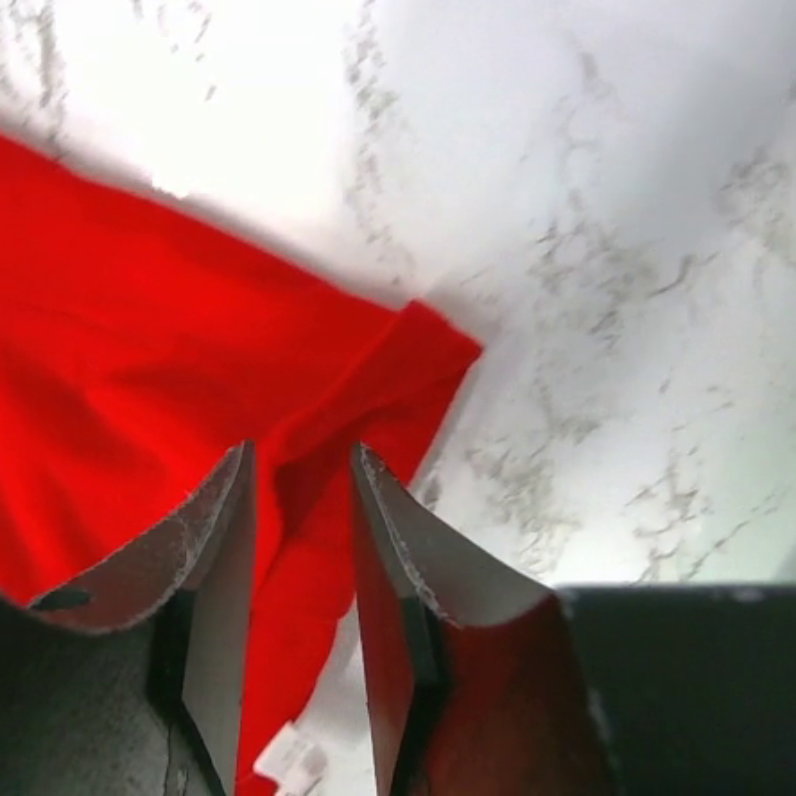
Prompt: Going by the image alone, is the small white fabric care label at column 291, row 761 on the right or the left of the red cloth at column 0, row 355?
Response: right

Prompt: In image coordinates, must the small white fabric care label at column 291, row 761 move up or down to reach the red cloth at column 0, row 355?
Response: up

